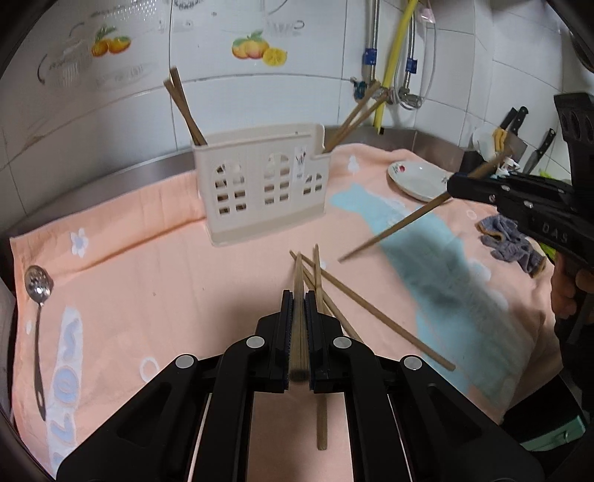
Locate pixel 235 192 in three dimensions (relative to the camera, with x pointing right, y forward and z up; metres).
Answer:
(-0.079, 0.272, 0.058)

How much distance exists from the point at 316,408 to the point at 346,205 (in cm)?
33.3

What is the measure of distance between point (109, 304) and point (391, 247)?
40.1cm

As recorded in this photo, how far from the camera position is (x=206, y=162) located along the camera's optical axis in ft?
0.75

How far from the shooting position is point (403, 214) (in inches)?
15.65

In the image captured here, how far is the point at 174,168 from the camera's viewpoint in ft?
0.97

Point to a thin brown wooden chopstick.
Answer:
[299, 334]

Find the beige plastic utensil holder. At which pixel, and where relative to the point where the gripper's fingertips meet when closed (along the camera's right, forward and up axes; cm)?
(260, 182), offset (-4.8, 14.8, 10.7)

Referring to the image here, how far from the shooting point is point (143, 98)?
8.96 inches

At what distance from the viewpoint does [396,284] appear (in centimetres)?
26.7

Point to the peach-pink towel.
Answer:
[167,267]

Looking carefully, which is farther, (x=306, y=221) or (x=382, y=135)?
(x=382, y=135)

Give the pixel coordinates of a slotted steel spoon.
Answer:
[37, 297]

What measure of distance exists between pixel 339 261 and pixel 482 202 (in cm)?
19.6

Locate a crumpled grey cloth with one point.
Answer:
[512,248]

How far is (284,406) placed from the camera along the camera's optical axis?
0.507 feet

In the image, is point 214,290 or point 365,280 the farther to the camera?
point 365,280

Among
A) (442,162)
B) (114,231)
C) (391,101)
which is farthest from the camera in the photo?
(442,162)

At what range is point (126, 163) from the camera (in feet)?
0.88

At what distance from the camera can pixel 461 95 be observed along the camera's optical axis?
0.41 meters

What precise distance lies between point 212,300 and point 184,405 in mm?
204

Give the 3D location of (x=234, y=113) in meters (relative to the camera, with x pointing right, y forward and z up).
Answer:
(-0.106, 0.327, 0.209)
